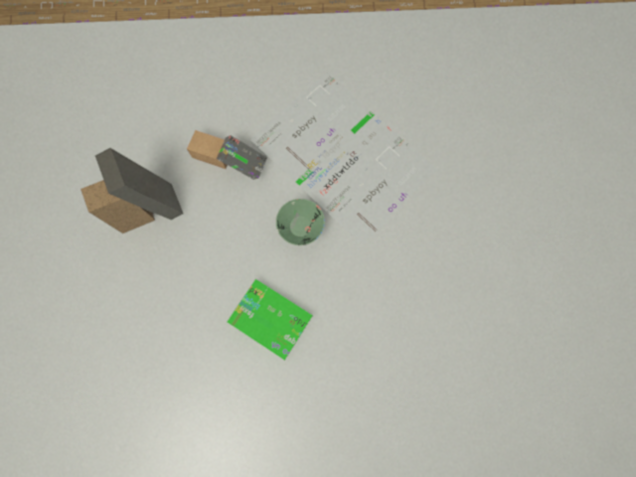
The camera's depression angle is 76 deg.
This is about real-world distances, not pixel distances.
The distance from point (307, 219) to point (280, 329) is 20.4 cm.
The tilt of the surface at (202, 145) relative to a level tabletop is 0 deg.
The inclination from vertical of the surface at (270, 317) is 90 deg.
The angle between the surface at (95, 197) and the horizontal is 0 deg.
